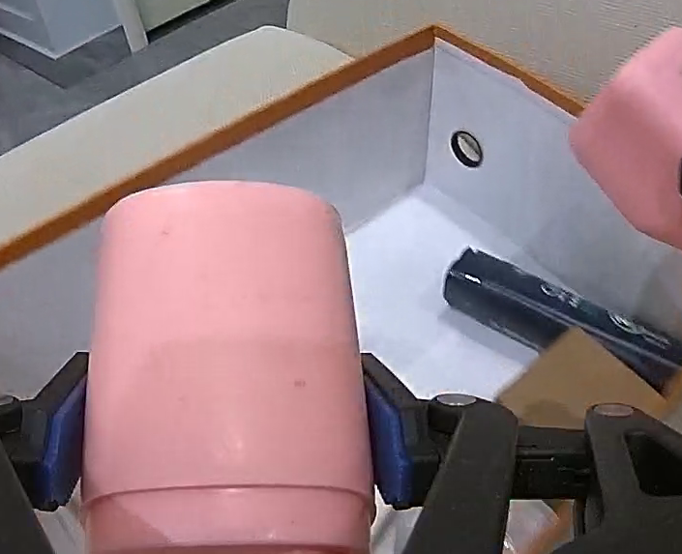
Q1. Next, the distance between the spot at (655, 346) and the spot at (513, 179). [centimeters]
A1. around 12.4 cm

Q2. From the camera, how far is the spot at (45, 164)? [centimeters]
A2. around 45.5 cm

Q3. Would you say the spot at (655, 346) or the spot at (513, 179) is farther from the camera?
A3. the spot at (513, 179)

